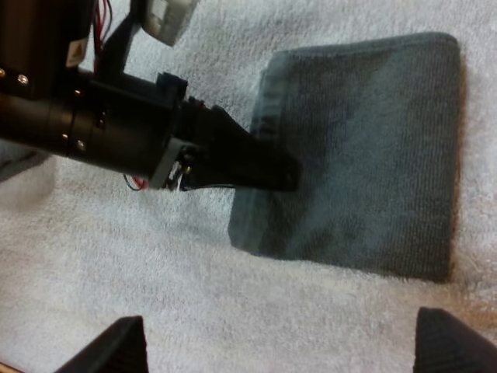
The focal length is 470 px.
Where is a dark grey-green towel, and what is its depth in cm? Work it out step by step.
Location: (365, 113)
Edge pixels: (337, 265), (352, 44)
Span in pixels = sqrt((352 - 337)^2 + (265 - 44)^2) = 222 px
Actual span: about 15.6 cm
Distance from the camera = focal length * actual span / span in pixels = 470 * 15.6 / 222 = 33.0 cm
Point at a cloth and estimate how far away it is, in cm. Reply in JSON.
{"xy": [95, 252], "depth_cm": 43.7}
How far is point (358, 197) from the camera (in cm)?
32.1
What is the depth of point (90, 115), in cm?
25.0
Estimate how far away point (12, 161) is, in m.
0.489
